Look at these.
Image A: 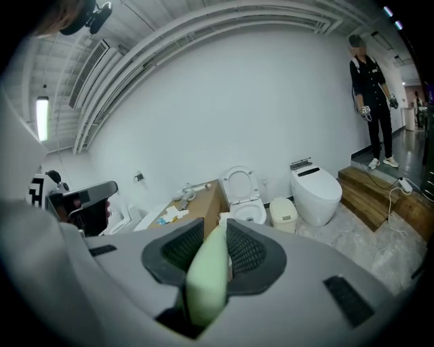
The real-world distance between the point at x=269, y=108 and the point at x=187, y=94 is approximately 40.3 in.
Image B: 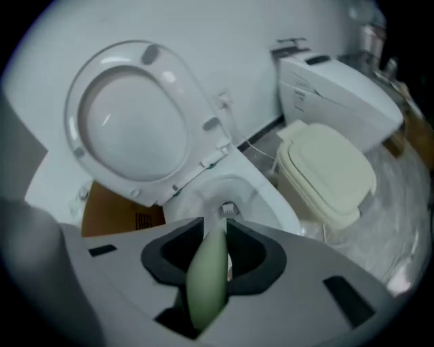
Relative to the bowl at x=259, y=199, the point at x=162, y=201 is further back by 2.7 in.
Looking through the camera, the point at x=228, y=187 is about 14.9 in away.
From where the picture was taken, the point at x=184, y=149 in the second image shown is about 10.3 in away.
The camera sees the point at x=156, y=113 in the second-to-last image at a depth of 49.2 in.
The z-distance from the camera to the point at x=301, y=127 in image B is 9.9 in.
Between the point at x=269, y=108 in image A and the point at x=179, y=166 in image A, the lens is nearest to the point at x=269, y=108 in image A.
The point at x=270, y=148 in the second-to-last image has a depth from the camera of 45.1 in.
